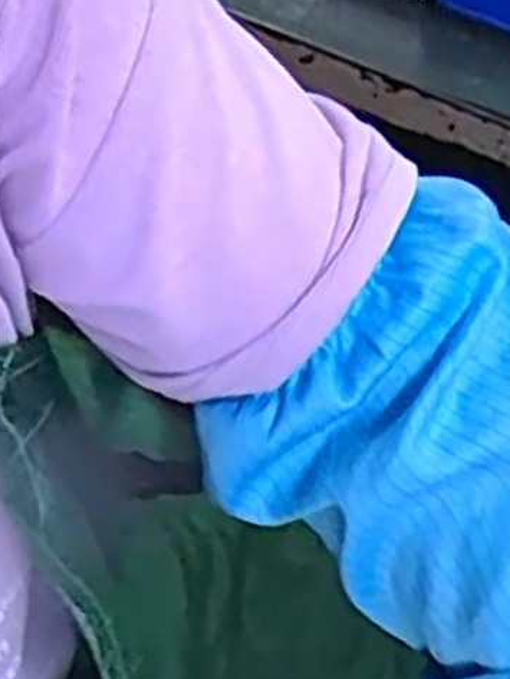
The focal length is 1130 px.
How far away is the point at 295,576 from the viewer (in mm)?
515

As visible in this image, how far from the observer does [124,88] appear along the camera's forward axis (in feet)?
0.80

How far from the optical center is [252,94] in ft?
0.89

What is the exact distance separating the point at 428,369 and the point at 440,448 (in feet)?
0.07

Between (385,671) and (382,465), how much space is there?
236 millimetres

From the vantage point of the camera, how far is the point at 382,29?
510 mm

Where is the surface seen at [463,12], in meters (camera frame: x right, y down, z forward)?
(0.093, -0.147, 0.493)

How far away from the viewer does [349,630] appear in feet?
1.67

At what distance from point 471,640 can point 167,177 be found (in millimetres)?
146

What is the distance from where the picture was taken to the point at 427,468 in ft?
0.94

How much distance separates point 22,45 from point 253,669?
34.7cm

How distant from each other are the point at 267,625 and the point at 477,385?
0.799ft

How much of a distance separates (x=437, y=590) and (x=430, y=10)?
294 millimetres

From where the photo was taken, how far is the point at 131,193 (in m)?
0.26

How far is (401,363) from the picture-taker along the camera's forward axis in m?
0.30

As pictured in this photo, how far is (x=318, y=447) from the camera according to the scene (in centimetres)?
32.2

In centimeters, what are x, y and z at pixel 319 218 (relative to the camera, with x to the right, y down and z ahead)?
(1.7, -3.1, 28.7)

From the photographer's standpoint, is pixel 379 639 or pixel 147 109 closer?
pixel 147 109

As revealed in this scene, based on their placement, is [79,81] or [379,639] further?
[379,639]

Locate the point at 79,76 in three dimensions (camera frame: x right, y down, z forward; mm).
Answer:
(-36, -55, 237)
